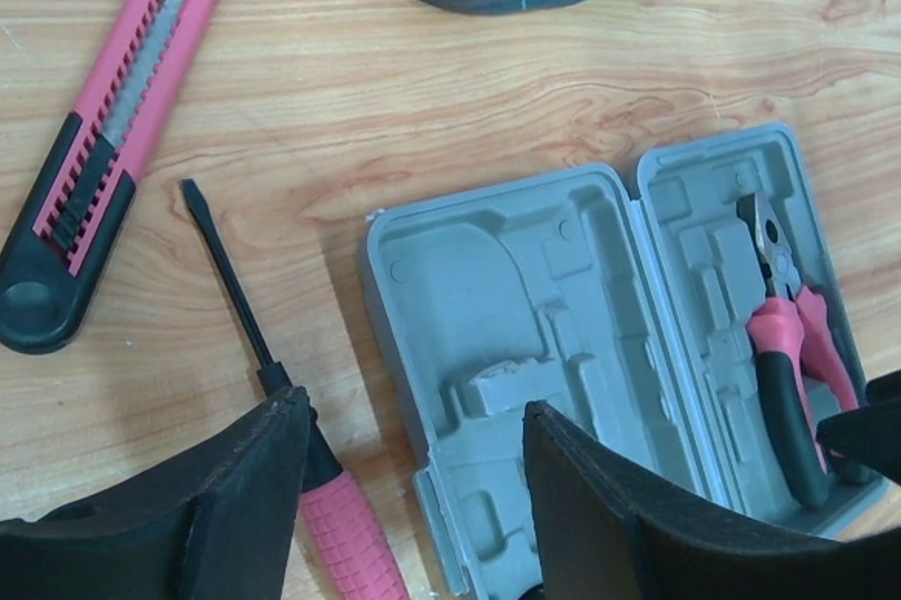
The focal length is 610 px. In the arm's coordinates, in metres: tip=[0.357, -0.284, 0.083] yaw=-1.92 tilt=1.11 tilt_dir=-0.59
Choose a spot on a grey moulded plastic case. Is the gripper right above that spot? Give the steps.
Grey moulded plastic case: pixel (573, 293)
Going straight down, the gripper lands at: (331, 417)
Gap right in the picture ≈ 0.101 m
Gap up in the picture ≈ 0.055 m
Picture right, in the arm's axes = (cos(yaw), sin(yaw)) = (cos(-1.92), sin(-1.92)) = (-0.342, -0.940)
Picture up, in the arm's axes = (-sin(yaw), cos(yaw)) = (0.940, -0.342)
Move = gap right * picture right + gap up * picture up = 0.101 * (-0.342, -0.940) + 0.055 * (0.940, -0.342) = (0.017, -0.114) m
New position = tip + move = (0.357, -0.284) + (0.017, -0.114) = (0.374, -0.398) m
Length of the move = sqrt(0.017^2 + (-0.114)^2) = 0.115 m
Lined up (within 0.02 m)? 0.115 >= 0.02, so no
